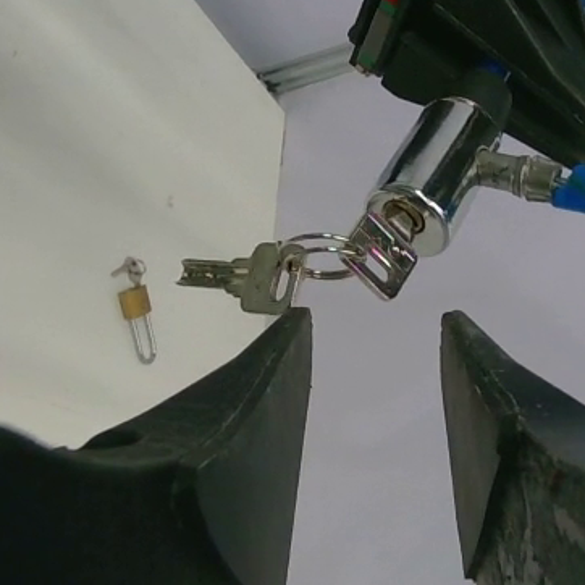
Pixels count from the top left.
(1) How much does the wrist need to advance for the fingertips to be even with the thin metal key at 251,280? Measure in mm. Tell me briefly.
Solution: 7 mm along the approach axis.
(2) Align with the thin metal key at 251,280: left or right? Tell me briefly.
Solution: Left.
